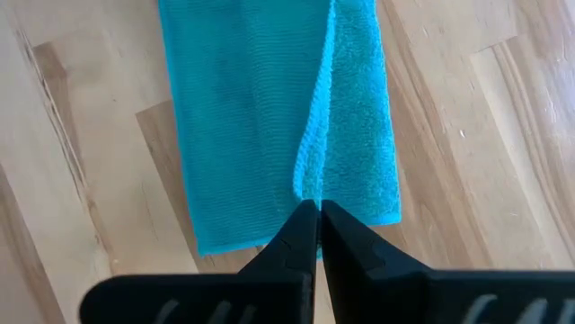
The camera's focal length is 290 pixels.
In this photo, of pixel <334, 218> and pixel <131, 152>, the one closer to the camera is pixel <334, 218>.
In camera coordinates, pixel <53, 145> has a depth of 7.2 inches.
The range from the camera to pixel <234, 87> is 7.2 inches.
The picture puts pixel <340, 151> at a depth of 6.5 inches.
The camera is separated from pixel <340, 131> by 6.6 inches.
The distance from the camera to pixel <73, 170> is 7.2 inches.
